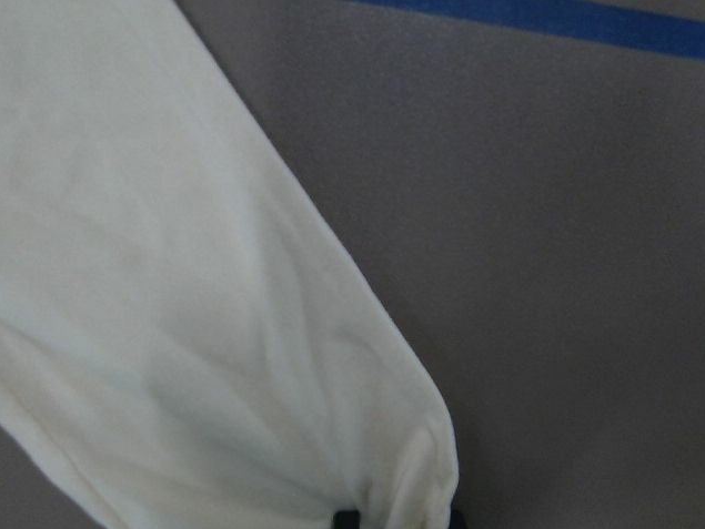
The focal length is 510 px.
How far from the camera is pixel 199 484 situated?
0.150m

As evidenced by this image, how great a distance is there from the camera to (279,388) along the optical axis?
0.146 meters

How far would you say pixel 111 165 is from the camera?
14.5 centimetres

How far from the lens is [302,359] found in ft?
0.475

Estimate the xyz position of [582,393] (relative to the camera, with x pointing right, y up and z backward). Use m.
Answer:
(0.066, -0.037, -0.147)

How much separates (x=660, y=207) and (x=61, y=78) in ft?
0.561

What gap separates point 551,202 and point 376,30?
0.068 meters

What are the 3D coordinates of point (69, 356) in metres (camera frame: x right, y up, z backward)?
(-0.081, -0.026, -0.146)

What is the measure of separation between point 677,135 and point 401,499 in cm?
12.7

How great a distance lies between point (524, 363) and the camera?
0.146 m

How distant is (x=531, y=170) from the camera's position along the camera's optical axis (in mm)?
142

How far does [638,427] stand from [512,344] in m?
0.044

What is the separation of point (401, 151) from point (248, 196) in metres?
0.045

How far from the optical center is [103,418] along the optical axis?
14.9 centimetres

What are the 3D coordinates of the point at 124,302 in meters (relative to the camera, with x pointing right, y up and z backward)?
(-0.065, -0.011, -0.146)

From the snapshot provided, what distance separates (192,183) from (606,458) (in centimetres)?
14.2

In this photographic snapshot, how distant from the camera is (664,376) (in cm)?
14.6

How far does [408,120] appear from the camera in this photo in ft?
0.466
